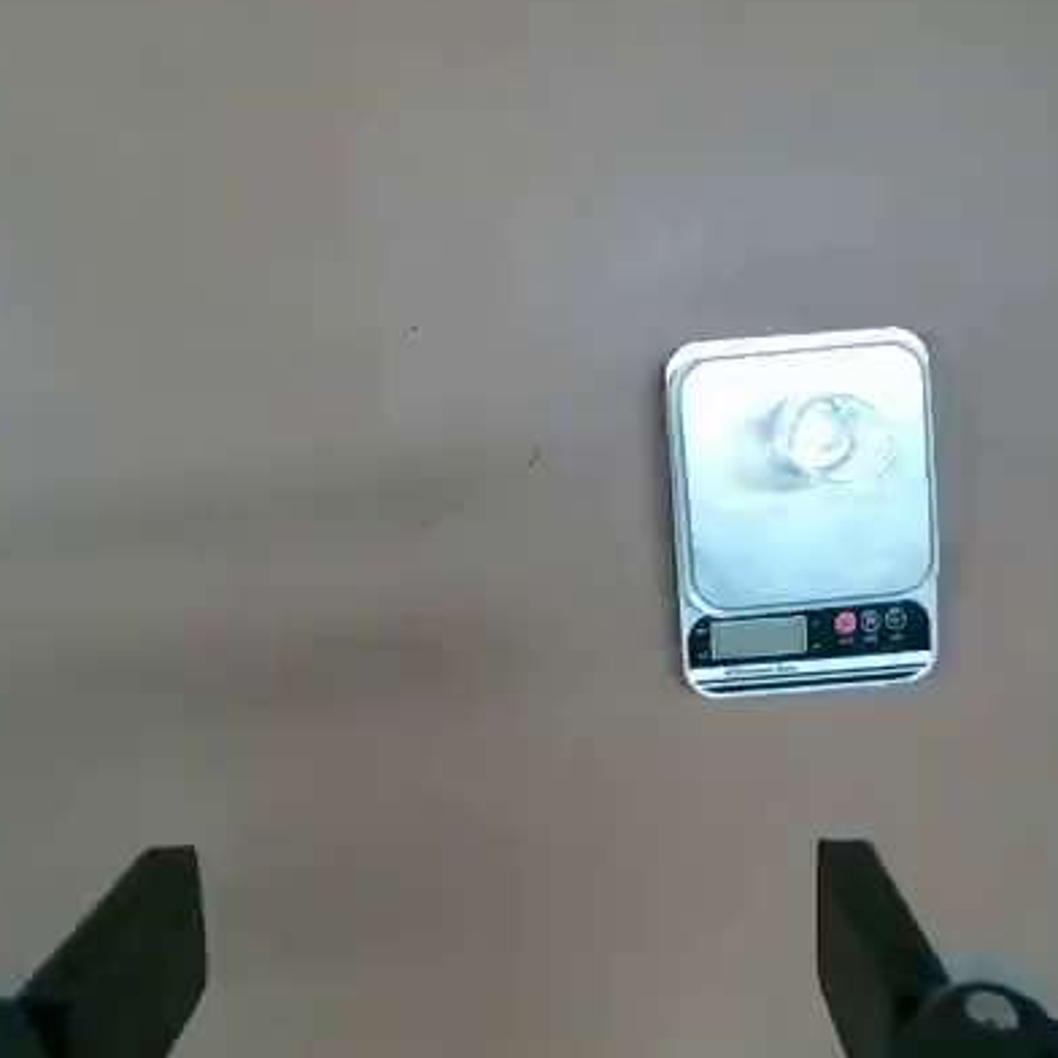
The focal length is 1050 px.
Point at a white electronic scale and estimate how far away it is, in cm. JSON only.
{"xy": [800, 519], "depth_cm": 57.8}
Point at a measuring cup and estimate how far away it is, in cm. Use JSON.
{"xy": [824, 435], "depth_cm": 56.8}
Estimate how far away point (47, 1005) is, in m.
0.106
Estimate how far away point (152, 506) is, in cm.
60.1
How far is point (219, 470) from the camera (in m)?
0.600
